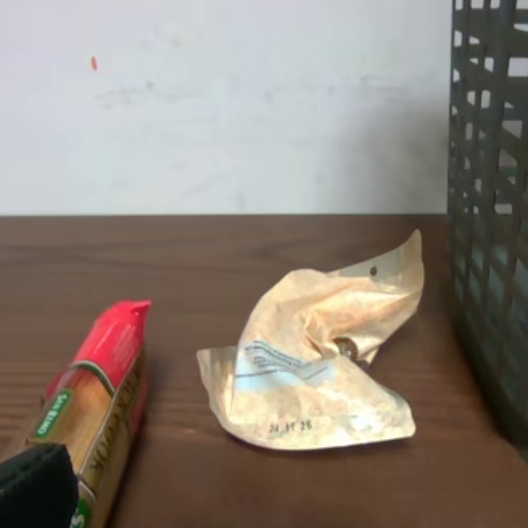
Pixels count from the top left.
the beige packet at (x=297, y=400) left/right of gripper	left
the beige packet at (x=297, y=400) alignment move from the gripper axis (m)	0.013 to the left / 0.117 down
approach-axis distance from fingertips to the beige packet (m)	0.172
